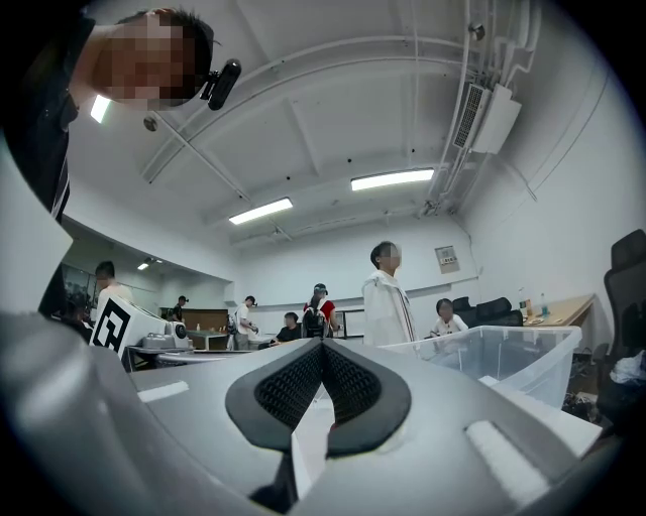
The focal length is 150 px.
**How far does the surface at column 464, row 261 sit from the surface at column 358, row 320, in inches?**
about 96.3 inches

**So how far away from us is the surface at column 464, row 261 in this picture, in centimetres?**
about 240.6 centimetres

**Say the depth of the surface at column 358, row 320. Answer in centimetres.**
about 229.3 centimetres

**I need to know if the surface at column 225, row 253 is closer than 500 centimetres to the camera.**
yes

